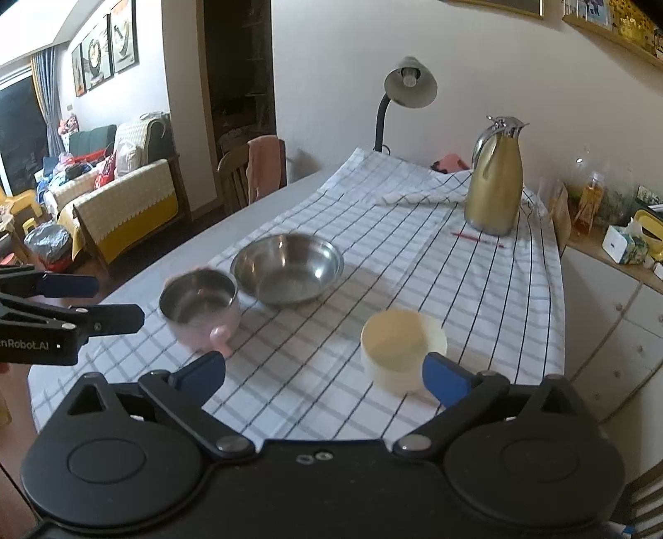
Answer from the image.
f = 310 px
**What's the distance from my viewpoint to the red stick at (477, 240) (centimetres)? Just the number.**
68.3

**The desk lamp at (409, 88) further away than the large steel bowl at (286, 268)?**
Yep

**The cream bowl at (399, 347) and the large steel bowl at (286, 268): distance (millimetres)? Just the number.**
257

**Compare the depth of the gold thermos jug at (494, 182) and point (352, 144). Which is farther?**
point (352, 144)

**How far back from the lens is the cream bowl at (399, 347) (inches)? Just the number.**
17.3

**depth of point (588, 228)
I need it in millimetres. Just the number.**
661

